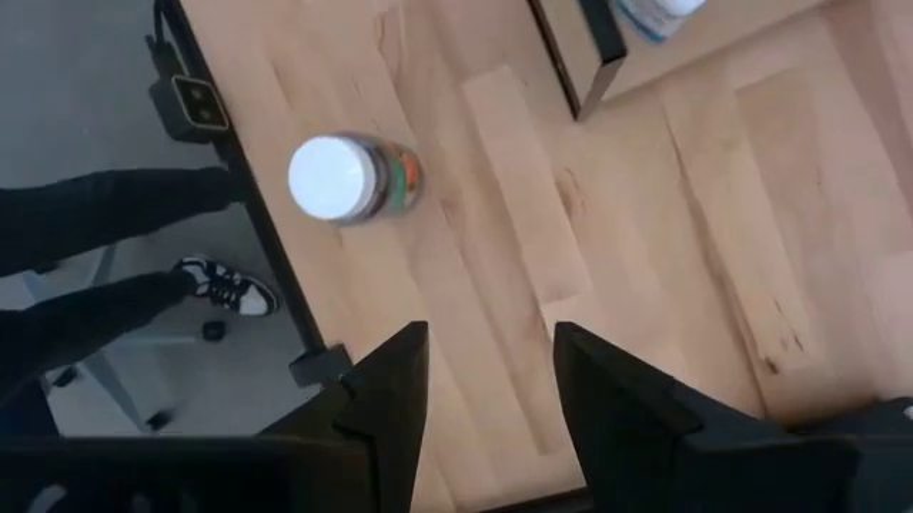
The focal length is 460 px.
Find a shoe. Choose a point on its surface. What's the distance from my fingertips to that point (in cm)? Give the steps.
Where the fingertips would meet: pixel (497, 339), depth: about 10.9 cm
Shoe: pixel (236, 291), depth: about 131.4 cm
Forward = object depth - fingertip depth = 131.4 - 10.9 = 120.5 cm
Right of the fingertips: about -62.7 cm
Down from the fingertips: about 7.0 cm
Distance = sqrt(forward^2 + right^2 + down^2) = sqrt(120.5^2 + (-62.7)^2 + 7.0^2) = 136.0 cm
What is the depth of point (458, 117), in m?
0.371
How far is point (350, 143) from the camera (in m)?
0.277
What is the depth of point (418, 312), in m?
0.403
